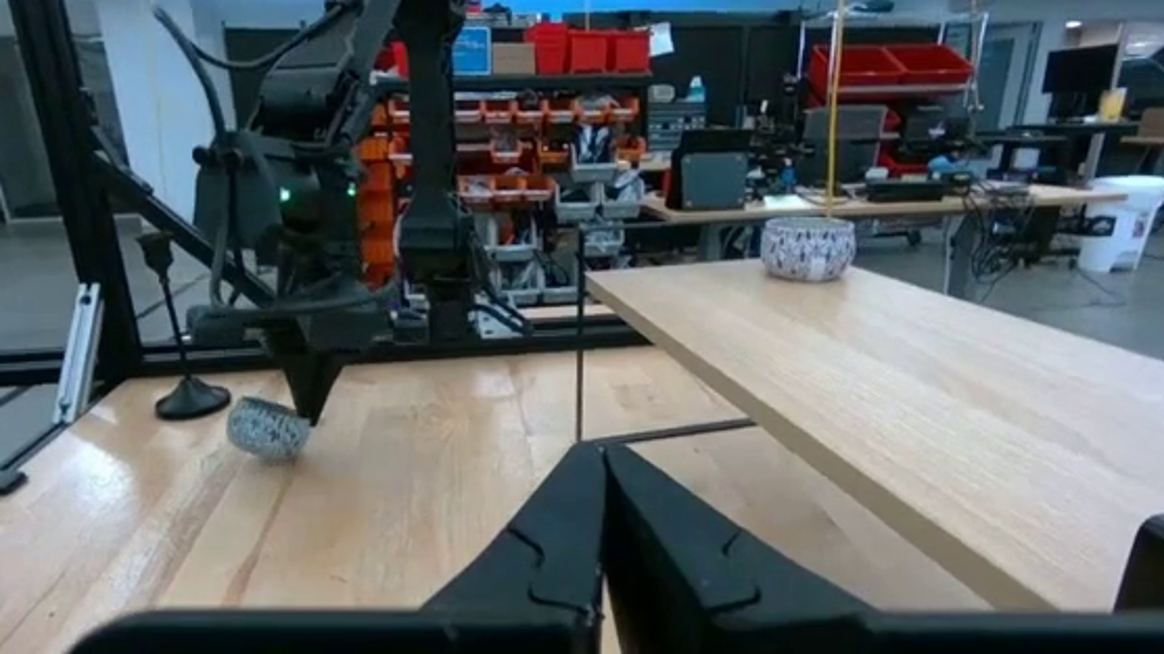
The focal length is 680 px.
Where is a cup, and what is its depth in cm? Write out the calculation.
Position in the image: (268, 427)
Endpoints: (228, 414), (304, 444)
Size in the image = √((304 - 228)² + (444 - 414)²) = 82 px
Physical size ≈ 6.9 cm
Depth = focal length × physical size / size in the image = 680 × 6.9 / 82 = 57.2 cm
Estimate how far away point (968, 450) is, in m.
0.24
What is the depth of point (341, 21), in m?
0.55
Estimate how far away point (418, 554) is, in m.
0.43
